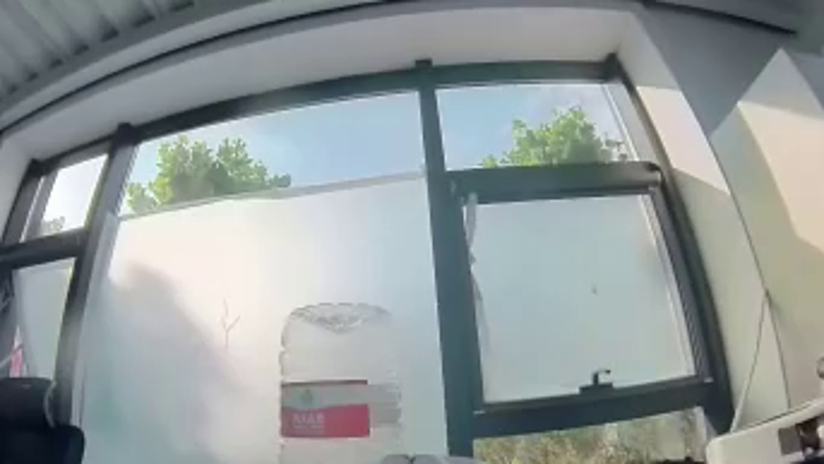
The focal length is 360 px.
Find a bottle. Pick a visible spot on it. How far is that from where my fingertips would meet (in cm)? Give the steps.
Where the fingertips would meet: at (430, 452), depth ≈ 11.0 cm
Bottle: at (339, 381), depth ≈ 61.2 cm
Ahead = object depth - fingertip depth = 61.2 - 11.0 = 50.2 cm
Right of the fingertips ≈ -12.2 cm
Down from the fingertips ≈ 11.2 cm
Straight-line distance = √(ahead² + right² + down²) = √(50.2² + (-12.2)² + 11.2²) = 52.9 cm
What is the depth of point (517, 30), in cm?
132.9
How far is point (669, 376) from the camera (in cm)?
105.8
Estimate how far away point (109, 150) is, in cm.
161.1
